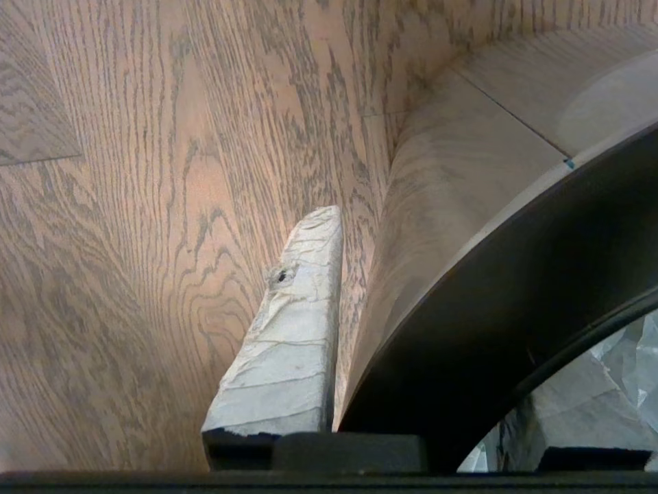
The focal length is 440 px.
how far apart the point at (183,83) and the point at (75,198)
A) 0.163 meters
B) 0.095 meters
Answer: A)
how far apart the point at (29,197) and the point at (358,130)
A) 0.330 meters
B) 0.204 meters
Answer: A)
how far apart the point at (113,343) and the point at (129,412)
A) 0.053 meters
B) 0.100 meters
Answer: B)
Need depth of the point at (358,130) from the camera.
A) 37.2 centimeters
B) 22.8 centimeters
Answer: A)
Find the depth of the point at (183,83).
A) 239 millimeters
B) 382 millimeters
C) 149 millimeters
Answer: B)
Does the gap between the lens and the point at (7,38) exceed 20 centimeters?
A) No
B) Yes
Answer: B)
